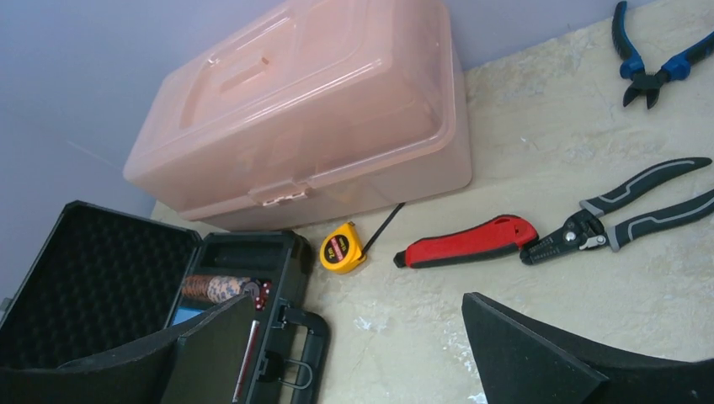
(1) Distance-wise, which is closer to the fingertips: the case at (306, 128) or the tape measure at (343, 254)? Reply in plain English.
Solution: Between the tape measure at (343, 254) and the case at (306, 128), the end-of-arm tool is nearest to the case.
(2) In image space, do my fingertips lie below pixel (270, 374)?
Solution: No.
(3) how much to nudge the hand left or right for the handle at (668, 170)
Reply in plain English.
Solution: The side-to-side move that centers the gripper on the handle at (668, 170) is 27.6 centimeters to the right.
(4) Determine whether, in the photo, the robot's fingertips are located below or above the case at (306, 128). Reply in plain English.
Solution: The robot's fingertips appear below the case at (306, 128) in the photo.
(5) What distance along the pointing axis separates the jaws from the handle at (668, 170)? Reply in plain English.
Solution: The forward offset of the handle at (668, 170) from the gripper's fingertips along the gripper's axis is 17.2 centimeters.
